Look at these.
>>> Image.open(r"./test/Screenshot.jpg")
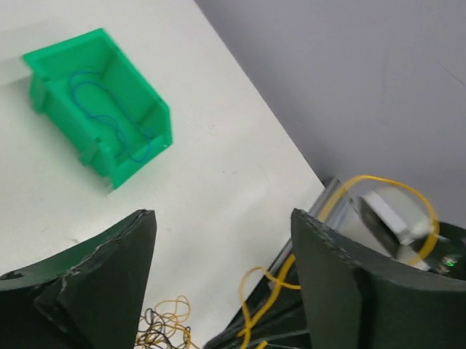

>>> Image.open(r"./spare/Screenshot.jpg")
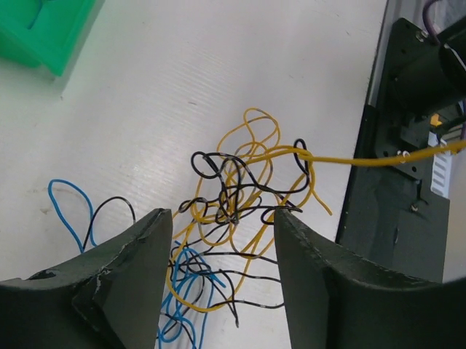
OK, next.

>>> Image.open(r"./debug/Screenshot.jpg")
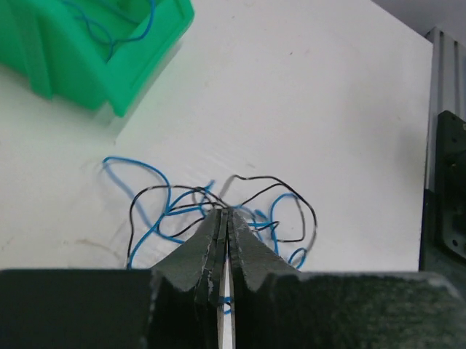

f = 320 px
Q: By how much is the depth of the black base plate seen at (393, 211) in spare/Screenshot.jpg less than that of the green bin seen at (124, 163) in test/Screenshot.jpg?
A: 9 cm
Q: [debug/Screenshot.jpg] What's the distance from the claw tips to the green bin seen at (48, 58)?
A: ~14 cm
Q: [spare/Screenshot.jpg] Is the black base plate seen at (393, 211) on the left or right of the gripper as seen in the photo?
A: right
